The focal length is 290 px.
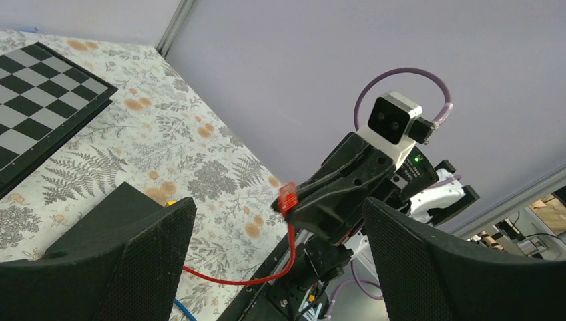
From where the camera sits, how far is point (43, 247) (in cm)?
37.5

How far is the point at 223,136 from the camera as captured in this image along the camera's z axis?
82.5 centimetres

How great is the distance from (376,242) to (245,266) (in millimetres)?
481

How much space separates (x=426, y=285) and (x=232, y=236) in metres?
0.547

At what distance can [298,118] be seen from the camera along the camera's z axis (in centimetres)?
85.7

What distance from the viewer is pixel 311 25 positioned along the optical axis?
2.525 ft

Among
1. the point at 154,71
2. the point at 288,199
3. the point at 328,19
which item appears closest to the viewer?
the point at 288,199

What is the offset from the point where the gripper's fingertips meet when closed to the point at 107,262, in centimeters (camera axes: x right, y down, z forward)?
(-4.5, 0.8, -7.4)

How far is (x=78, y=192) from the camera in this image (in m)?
0.451

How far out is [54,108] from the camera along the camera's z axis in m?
0.481

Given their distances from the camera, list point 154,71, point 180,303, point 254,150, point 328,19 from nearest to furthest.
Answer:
point 180,303 < point 328,19 < point 154,71 < point 254,150

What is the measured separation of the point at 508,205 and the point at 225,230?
26.71 inches

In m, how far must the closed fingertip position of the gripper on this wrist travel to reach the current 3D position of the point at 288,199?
0.076

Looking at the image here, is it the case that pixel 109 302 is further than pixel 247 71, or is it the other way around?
pixel 247 71

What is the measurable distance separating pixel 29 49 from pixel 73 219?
357 mm

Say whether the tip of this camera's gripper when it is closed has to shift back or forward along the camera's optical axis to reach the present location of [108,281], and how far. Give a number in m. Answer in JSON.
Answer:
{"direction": "back", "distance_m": 0.073}

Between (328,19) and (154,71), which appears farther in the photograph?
(154,71)

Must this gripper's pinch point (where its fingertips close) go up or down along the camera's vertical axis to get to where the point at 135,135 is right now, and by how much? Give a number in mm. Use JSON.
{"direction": "up", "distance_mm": 79}

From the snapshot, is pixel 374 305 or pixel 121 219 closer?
pixel 121 219

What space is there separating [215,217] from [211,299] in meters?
0.171

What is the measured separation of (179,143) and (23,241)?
0.361m

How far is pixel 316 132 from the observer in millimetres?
848

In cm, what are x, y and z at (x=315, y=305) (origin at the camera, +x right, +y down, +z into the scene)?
(6.7, 30.6, 61.5)

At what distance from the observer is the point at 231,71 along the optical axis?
0.893 meters

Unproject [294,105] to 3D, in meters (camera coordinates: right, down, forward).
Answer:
(0.030, -0.170, 0.851)

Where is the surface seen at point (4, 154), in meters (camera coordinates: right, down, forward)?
(-0.379, -0.013, 0.385)

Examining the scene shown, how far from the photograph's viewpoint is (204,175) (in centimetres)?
66.7
